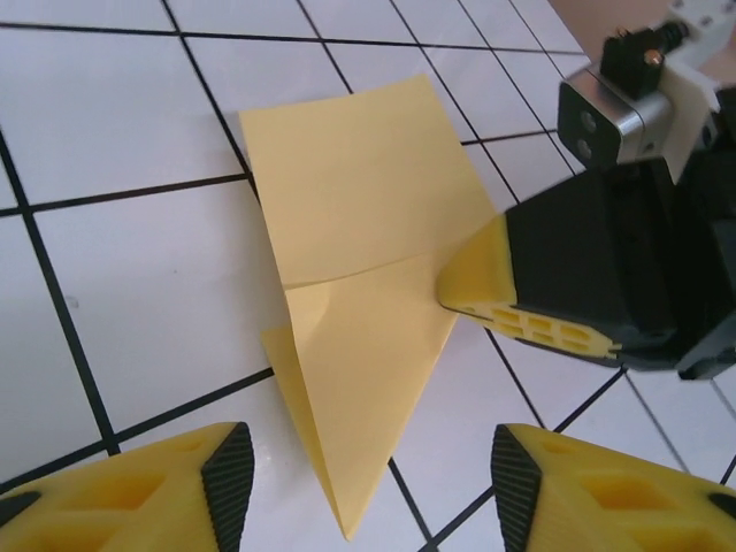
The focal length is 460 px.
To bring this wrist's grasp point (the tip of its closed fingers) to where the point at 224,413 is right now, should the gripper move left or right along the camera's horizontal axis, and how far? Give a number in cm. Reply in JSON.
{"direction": "left", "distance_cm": 5.9}

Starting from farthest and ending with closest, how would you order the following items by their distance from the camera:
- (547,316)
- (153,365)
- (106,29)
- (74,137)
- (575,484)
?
(106,29)
(74,137)
(153,365)
(547,316)
(575,484)

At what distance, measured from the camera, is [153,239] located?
0.20 m

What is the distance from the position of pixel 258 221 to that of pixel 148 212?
5.1 centimetres

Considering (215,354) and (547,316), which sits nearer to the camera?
(547,316)

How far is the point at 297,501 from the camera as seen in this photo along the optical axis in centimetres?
18.3

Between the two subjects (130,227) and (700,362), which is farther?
(130,227)

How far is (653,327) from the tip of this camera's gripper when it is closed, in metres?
0.10

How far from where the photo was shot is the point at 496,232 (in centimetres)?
15.9

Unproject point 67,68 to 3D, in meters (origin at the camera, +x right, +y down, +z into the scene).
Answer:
(-0.145, -0.102, 0.218)

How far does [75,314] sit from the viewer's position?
0.17 m

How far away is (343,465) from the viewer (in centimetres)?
16.9

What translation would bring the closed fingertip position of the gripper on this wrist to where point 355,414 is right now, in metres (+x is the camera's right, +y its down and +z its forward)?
(-0.005, 0.018, 0.083)

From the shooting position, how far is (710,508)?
61 mm

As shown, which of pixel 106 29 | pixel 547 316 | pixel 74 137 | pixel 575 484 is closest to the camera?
pixel 575 484

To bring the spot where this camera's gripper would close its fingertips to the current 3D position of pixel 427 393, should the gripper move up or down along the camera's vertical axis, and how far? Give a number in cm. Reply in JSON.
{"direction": "down", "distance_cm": 2.5}

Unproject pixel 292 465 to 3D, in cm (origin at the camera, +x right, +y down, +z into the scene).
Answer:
(-3.0, 7.7, 18.8)

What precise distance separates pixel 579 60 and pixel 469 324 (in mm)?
435

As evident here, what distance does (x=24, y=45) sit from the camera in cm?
21.3

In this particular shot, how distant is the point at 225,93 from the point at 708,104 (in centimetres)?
22.8

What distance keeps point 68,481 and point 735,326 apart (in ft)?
0.48

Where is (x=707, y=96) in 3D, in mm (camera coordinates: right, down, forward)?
(120, -64, 158)

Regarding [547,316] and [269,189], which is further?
[269,189]

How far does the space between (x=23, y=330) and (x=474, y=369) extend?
210 millimetres

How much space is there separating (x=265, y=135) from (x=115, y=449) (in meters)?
0.15

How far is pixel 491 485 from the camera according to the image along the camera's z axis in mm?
229

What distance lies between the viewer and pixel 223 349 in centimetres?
19.6
